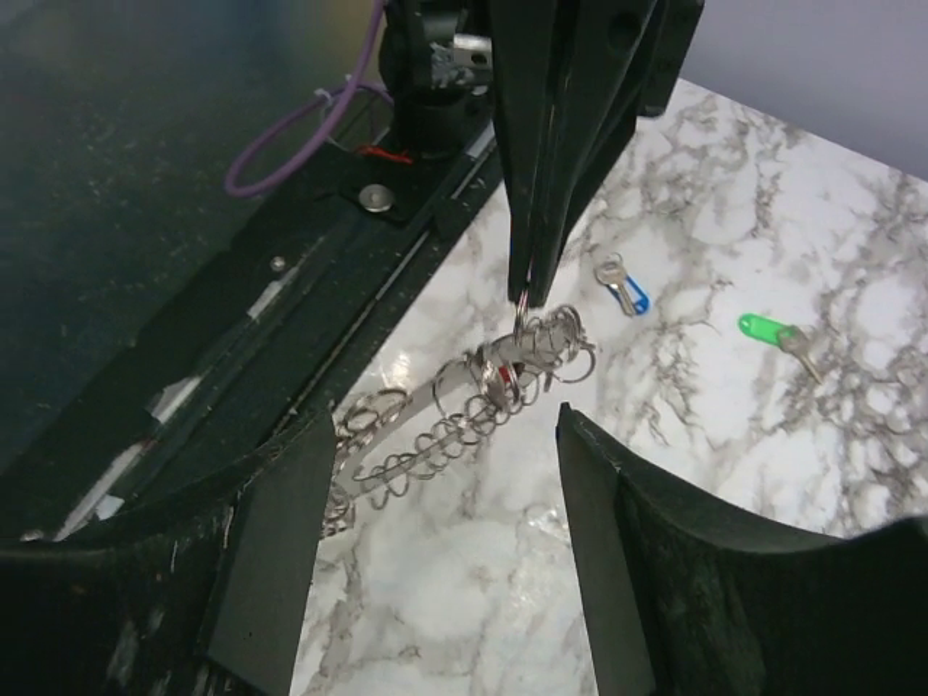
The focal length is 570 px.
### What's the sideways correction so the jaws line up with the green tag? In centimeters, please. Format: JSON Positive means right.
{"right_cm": 24.5}

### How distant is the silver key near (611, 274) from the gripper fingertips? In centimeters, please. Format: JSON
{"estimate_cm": 36.2}

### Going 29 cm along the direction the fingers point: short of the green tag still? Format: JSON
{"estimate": false}

